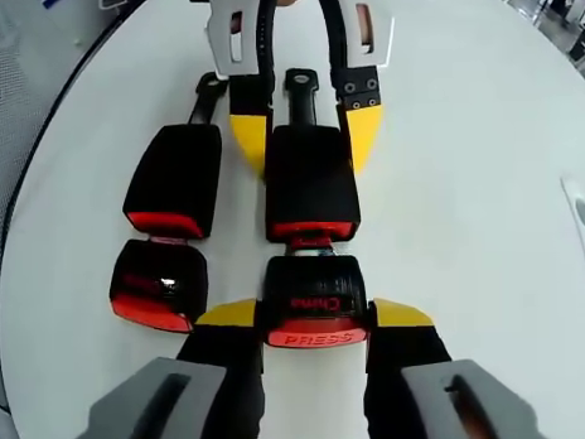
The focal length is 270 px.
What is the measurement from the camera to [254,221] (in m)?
0.16

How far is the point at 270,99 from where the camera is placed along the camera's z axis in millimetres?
131

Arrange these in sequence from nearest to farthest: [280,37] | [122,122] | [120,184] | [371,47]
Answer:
[371,47] < [120,184] < [122,122] < [280,37]

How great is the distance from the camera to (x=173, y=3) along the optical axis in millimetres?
307

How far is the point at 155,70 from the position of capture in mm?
226

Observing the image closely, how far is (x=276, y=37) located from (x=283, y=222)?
0.23 metres

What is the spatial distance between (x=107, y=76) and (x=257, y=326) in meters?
0.32

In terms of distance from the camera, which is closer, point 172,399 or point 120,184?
point 172,399

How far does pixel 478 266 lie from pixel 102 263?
0.853ft

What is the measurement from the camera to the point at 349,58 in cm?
11.5

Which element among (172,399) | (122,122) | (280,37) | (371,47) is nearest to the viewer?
(172,399)

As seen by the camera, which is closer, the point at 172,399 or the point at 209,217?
the point at 172,399

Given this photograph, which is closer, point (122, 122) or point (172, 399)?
point (172, 399)

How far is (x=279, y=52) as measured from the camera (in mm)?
235

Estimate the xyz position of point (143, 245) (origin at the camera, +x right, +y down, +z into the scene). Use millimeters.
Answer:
(-79, 15, 126)

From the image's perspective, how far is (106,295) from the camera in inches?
5.41

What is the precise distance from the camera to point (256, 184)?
0.568 ft

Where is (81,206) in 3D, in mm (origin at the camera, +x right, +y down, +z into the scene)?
(-164, -5, 160)

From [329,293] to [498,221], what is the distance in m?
0.16

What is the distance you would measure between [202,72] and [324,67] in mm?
119

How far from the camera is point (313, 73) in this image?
201 millimetres

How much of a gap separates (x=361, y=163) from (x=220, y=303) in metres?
0.12

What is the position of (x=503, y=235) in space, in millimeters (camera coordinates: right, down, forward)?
(170, 18, 168)
